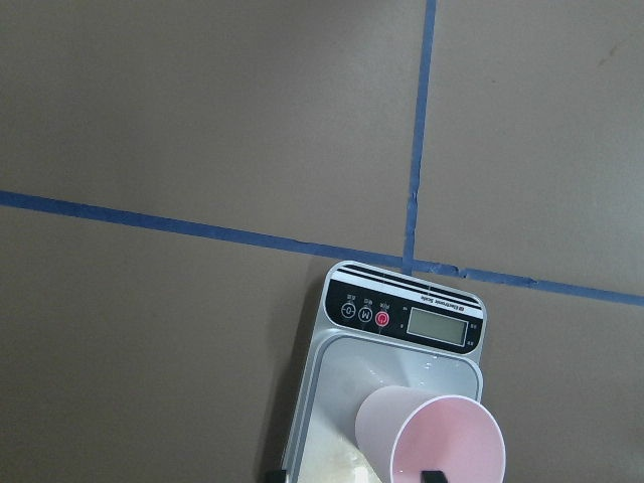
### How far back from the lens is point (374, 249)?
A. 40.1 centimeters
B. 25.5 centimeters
A.

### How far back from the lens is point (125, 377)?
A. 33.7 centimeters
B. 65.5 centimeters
A.

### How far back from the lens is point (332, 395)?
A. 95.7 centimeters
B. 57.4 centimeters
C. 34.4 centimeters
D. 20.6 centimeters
C.

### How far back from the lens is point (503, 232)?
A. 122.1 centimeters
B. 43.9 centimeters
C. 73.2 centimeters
B.

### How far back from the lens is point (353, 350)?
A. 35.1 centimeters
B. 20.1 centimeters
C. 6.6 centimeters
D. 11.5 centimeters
A.

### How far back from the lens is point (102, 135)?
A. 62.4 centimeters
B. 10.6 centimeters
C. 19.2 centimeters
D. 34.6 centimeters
D.

